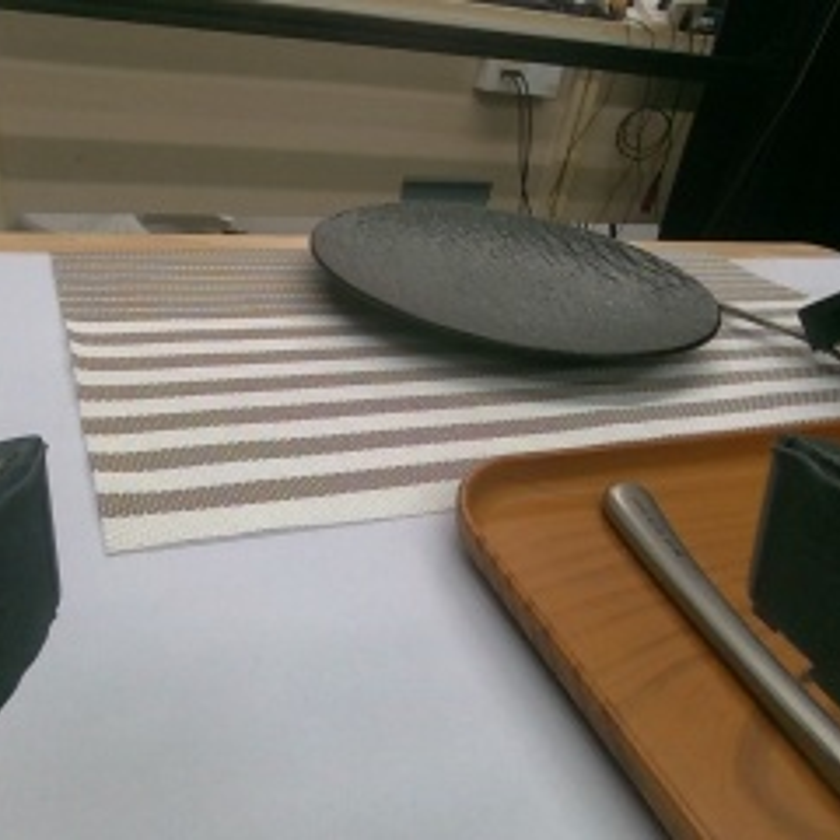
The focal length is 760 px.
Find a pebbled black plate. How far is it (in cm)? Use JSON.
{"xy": [523, 281], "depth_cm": 41.5}
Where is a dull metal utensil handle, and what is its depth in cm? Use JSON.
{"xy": [834, 757], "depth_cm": 16.7}
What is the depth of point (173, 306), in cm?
35.1
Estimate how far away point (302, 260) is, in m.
0.431
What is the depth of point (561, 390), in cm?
32.5
